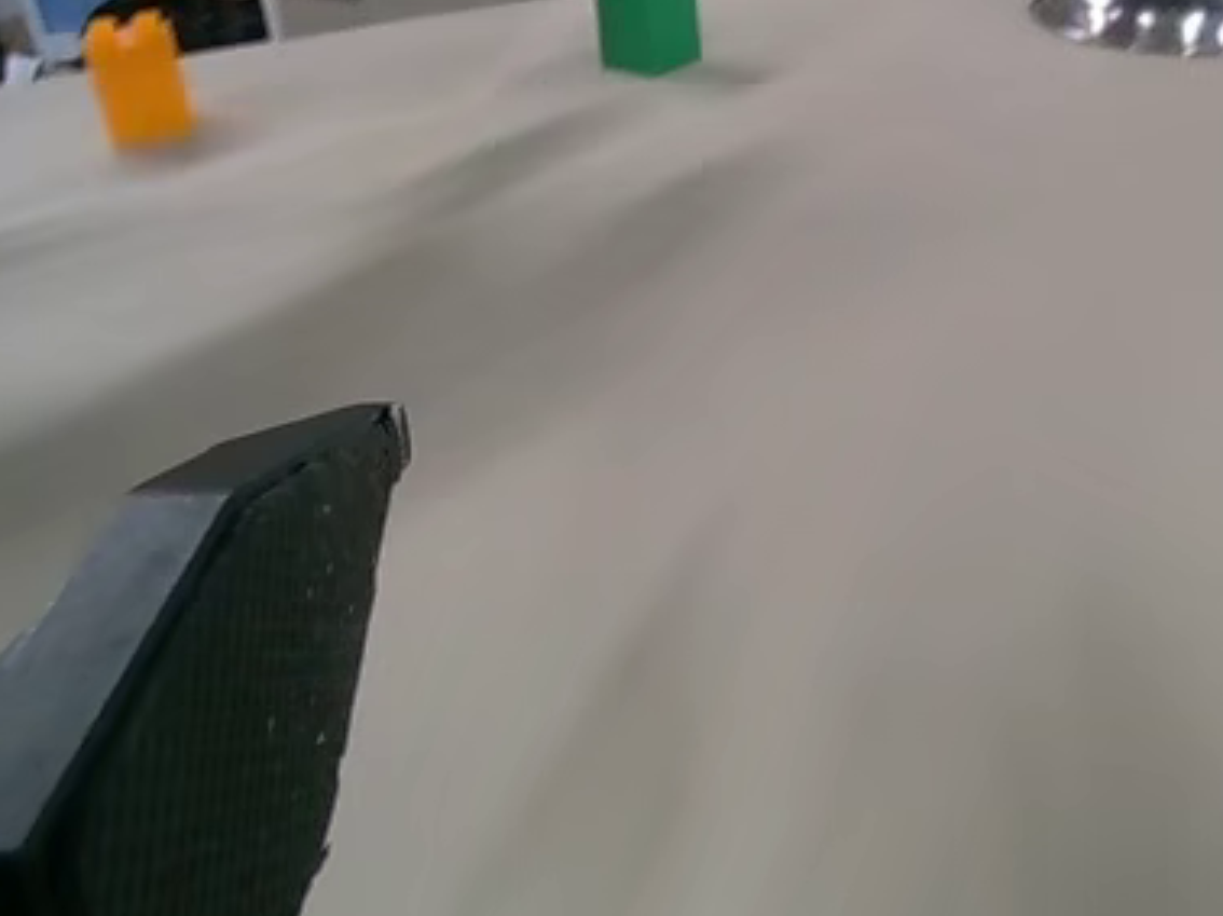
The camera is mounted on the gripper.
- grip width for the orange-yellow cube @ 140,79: 3.5 cm
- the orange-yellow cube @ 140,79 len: 5.4 cm
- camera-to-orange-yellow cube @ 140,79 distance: 48.6 cm
